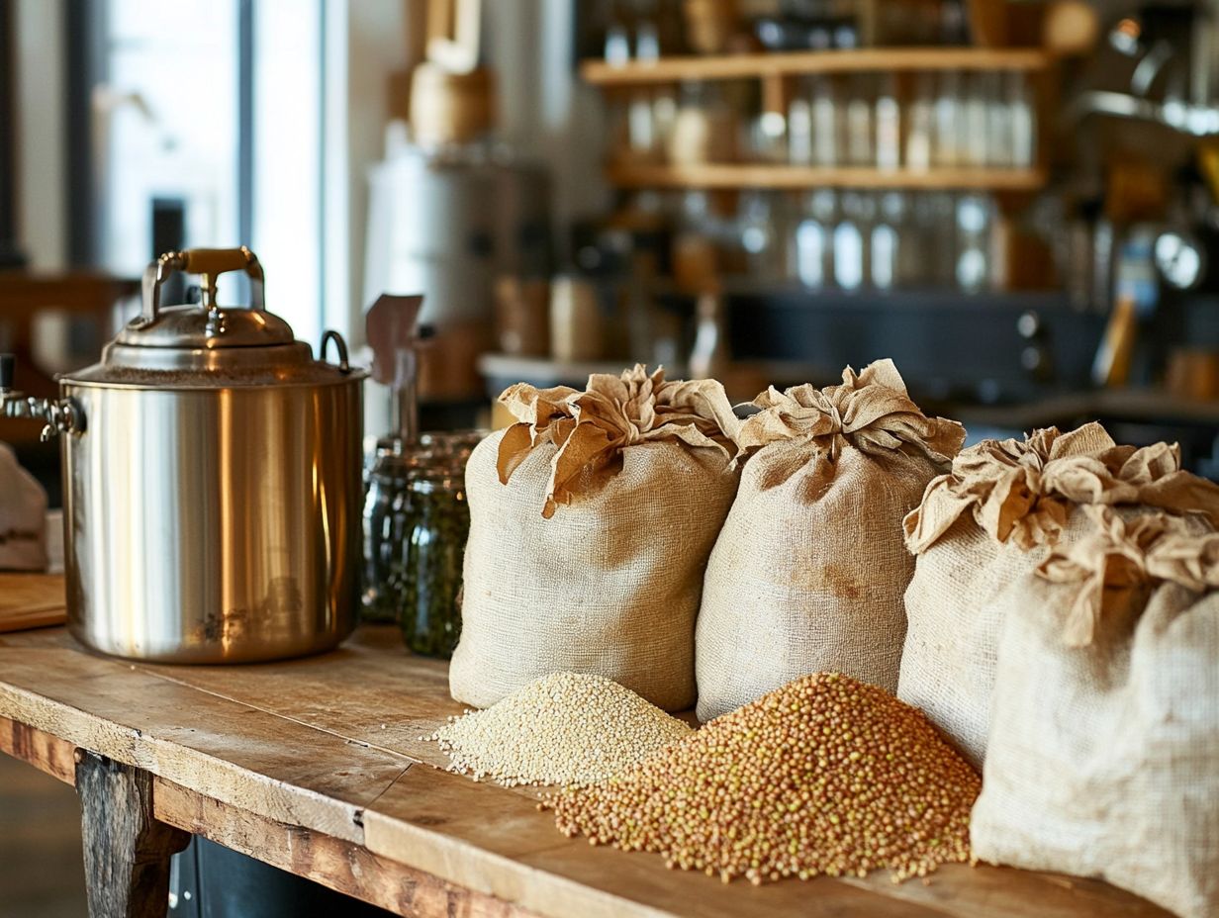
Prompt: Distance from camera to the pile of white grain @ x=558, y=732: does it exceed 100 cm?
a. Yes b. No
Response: a.

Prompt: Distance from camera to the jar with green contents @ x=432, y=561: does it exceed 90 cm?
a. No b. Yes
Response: b.

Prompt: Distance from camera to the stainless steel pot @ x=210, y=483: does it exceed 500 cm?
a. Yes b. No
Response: b.

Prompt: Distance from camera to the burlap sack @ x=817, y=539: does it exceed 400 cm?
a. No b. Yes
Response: a.

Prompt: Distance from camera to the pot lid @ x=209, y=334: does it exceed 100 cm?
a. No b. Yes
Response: b.

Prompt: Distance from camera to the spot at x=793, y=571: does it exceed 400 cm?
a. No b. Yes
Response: a.

